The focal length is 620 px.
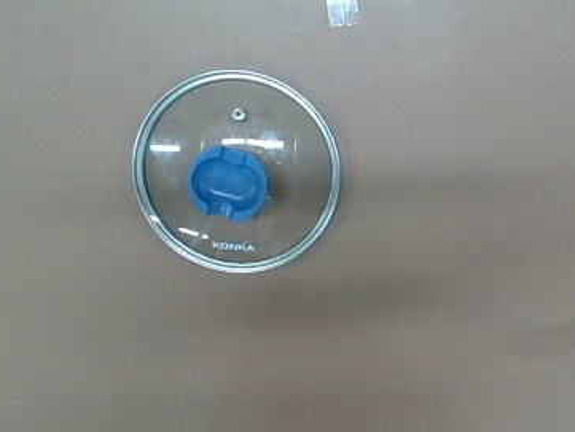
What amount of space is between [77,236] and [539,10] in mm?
435

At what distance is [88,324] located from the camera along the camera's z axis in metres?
0.580

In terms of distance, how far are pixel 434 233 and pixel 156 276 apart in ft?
0.814

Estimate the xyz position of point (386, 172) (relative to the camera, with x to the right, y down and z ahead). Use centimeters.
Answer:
(8.5, -3.7, 52.8)

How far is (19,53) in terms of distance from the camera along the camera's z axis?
1.740 ft

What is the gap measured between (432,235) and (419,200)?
34 millimetres

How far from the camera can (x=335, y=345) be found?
566mm

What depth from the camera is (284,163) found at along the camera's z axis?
530mm

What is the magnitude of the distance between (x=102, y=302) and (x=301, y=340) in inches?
7.11

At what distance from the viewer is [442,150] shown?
519mm

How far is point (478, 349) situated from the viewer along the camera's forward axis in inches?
21.92

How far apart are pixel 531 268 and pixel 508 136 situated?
0.123 meters

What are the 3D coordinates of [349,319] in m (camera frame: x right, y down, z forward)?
(0.057, 0.095, 0.560)

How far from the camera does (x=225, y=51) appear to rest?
1.694 feet

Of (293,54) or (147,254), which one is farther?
(147,254)

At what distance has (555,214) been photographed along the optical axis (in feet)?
1.715

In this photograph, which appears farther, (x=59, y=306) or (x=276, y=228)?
(x=59, y=306)

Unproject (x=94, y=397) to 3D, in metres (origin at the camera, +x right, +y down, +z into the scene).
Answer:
(-0.177, 0.170, 0.596)

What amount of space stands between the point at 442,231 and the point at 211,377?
9.90 inches

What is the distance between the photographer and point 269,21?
0.508 metres
